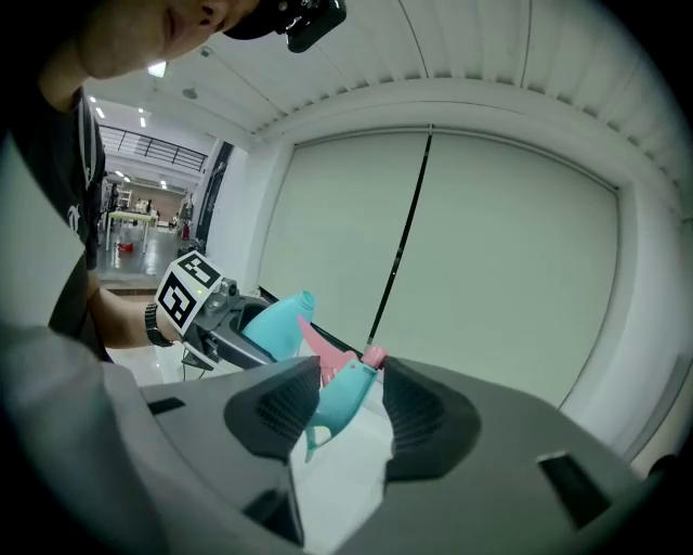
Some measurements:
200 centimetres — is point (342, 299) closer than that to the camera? Yes
